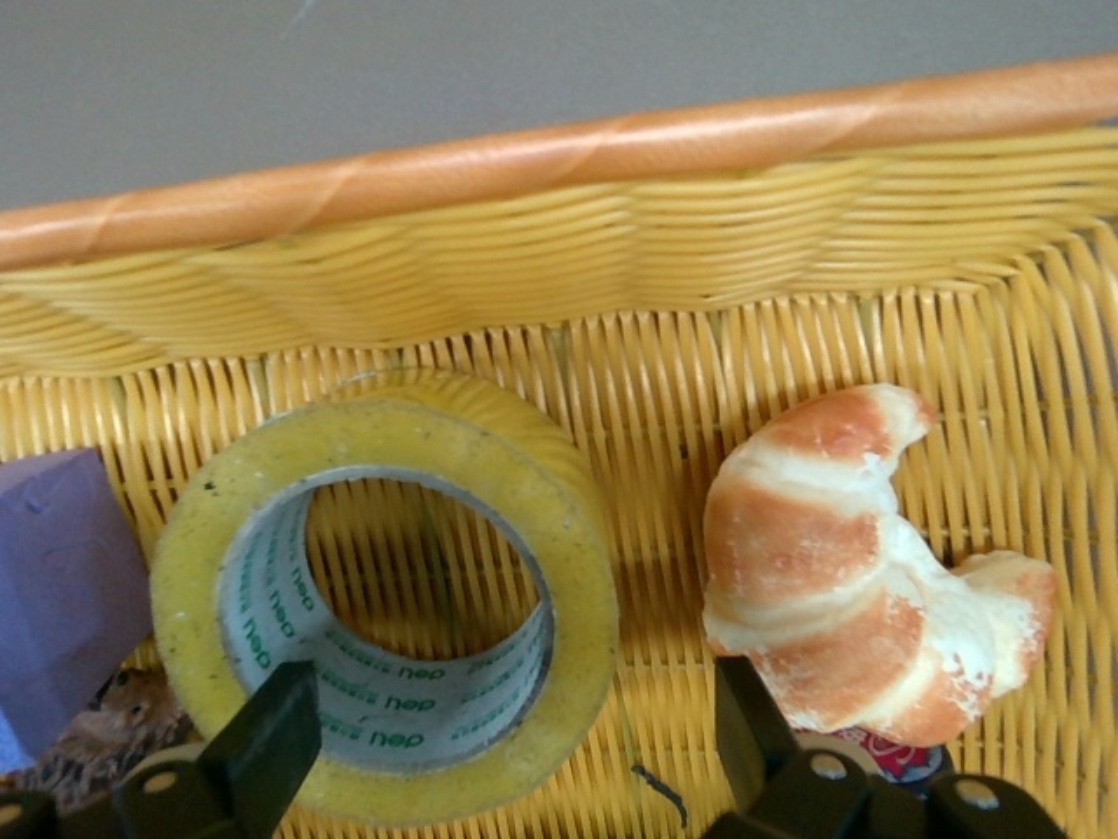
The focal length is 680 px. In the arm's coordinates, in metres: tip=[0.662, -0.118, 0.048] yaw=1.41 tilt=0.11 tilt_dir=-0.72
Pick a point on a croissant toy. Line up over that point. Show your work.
Croissant toy: pixel (839, 560)
Where the gripper would land: (522, 648)
Gap right in the picture: about 0.076 m
Gap up in the picture: about 0.026 m
Picture right, in the arm's axes = (cos(yaw), sin(yaw)) = (cos(1.41), sin(1.41)) = (0.160, 0.987)
Picture up, in the arm's axes = (-sin(yaw), cos(yaw)) = (-0.987, 0.160)
Move = gap right * picture right + gap up * picture up = 0.076 * (0.160, 0.987) + 0.026 * (-0.987, 0.160) = (-0.014, 0.079) m
New position = tip + move = (0.662, -0.118) + (-0.014, 0.079) = (0.648, -0.039) m
Distance to move = sqrt((-0.014)^2 + 0.079^2) = 0.080 m
Already lined up (within 0.02 m)? 0.080 >= 0.02, so no
